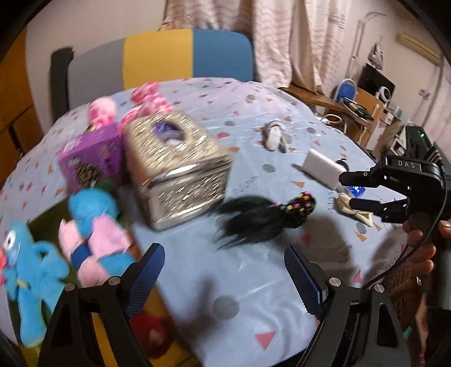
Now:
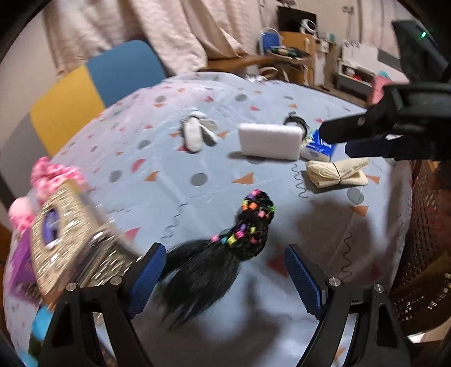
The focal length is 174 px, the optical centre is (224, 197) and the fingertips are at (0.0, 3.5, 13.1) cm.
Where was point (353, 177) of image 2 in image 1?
[364, 216]
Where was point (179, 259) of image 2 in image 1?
[246, 206]
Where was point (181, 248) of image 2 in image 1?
[252, 199]
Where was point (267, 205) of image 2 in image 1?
[312, 203]
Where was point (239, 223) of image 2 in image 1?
[295, 202]
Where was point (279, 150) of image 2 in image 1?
[325, 178]
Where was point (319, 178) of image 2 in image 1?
[343, 205]
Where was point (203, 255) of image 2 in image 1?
[264, 210]
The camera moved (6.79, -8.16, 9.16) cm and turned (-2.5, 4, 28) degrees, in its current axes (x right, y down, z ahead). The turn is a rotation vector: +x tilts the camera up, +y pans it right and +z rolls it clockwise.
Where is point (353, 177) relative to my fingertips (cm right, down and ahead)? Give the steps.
Match in image 1: (364, 216)
Lens distortion: too large to triangulate
Estimated depth ≈ 20.1 cm
Right of the camera ≈ 18.8 cm
Down from the camera ≈ -2.8 cm
From the fingertips = (right, down, depth) - fingertips = (18.8, -2.8, 20.1) - (0.0, 3.5, 13.1) = (18.8, -6.3, 7.0) cm
If I closed now, would that point be between the fingertips? no
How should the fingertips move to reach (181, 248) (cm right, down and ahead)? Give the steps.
Match in image 1: (252, 199)
Lens distortion: small
With the camera's turn undone = (252, 199) rotated by (2.5, -4, -28) degrees = (236, 181)
Parallax in y = 181 - 248 = -67 px
Pixels from centre = 181 - 197 = -16 px
Depth = (focal length × move down - pixels from centre × move ahead) / parallax = (174 × (-8.16) - (-16) × 9.16) / (-67) = (-1419.84 - (-146.56)) / (-67) = -1273.28 / (-67) = 19.0 cm
Right of the camera ≈ -4.8 cm
Down from the camera ≈ 5.9 cm
From the fingertips = (right, down, depth) - fingertips = (-4.8, 5.9, 19.0) - (0.0, 3.5, 13.1) = (-4.8, 2.4, 5.9) cm
If I closed now, would that point be between the fingertips? no
